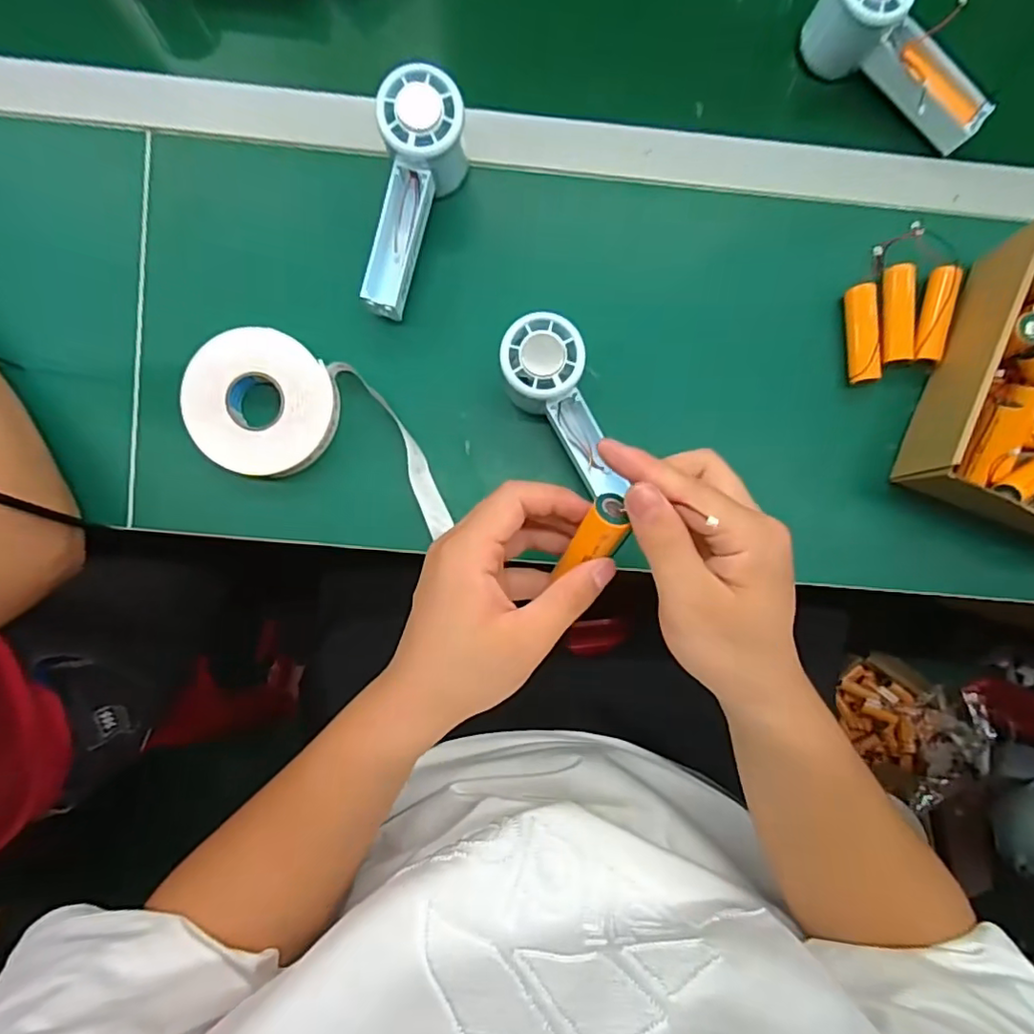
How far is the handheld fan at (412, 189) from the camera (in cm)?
43.3
